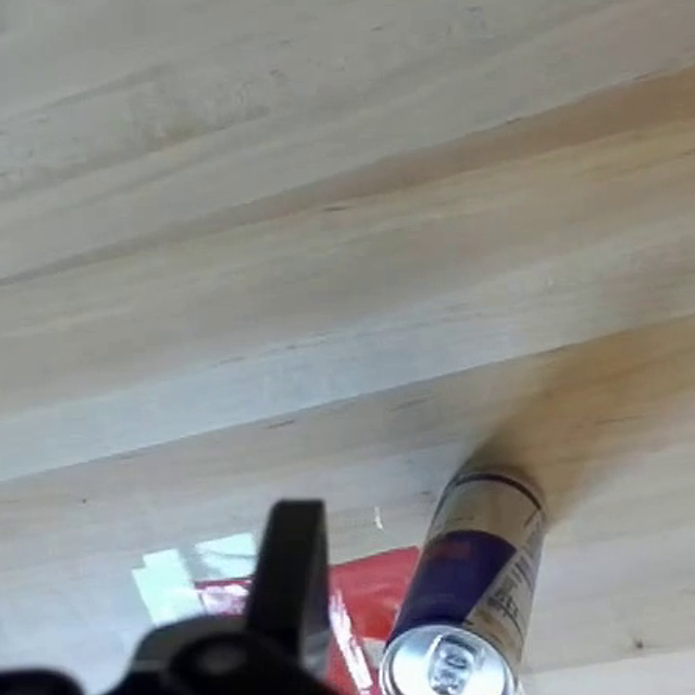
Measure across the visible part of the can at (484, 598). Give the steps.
Physical span ≈ 4.9 cm
Endpoints: (414, 572), (528, 615)
Apparent span = √((528 - 414)² + (615 - 572)²) = 122 px
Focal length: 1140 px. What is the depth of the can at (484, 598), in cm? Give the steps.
Distance from the camera = focal length × physical span / apparent span = 1140 × 4.9 / 122 = 45.8 cm
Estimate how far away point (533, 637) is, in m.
0.574
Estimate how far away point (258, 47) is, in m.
0.482
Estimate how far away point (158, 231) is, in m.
0.525
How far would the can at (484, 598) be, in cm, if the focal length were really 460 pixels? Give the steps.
Distance from the camera = focal length × physical span / apparent span = 460 × 4.9 / 122 = 18.5 cm
